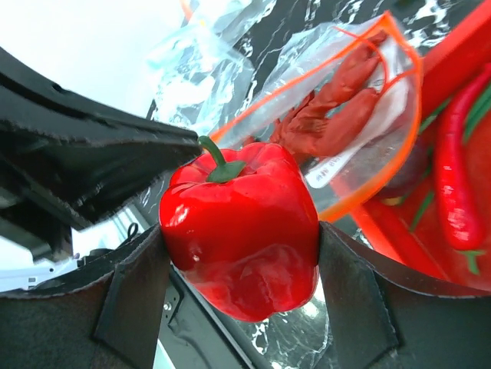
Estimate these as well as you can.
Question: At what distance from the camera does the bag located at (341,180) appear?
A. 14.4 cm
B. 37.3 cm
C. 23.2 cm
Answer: C

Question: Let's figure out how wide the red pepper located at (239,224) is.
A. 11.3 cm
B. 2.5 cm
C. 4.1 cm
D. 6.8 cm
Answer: D

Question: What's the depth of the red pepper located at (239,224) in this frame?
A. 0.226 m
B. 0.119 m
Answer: B

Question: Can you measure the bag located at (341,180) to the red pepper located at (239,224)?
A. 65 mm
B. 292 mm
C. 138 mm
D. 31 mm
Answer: C

